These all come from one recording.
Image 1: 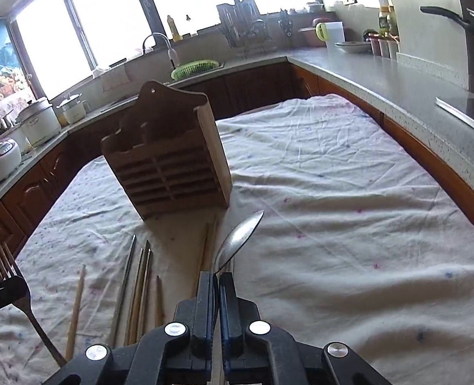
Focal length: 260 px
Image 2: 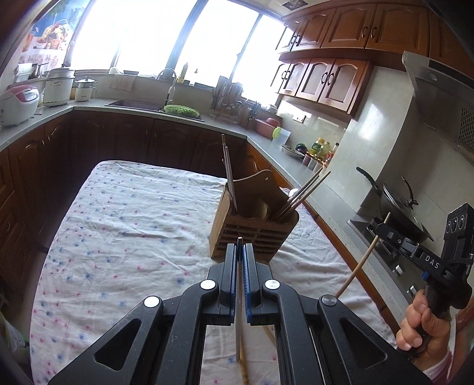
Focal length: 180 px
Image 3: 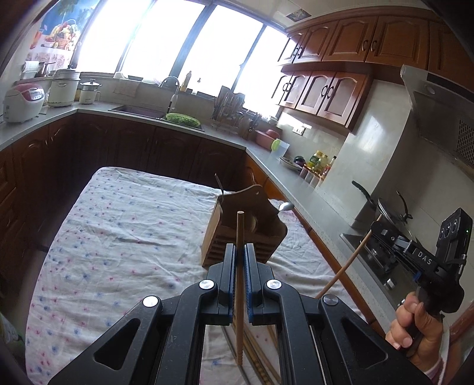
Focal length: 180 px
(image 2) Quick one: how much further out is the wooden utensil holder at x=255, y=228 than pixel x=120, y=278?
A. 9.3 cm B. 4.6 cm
A
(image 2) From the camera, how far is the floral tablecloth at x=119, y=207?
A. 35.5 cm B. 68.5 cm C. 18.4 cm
A
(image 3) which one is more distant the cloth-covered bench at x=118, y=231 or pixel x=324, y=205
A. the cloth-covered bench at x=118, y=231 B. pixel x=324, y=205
B
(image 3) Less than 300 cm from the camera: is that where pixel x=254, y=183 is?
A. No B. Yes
B
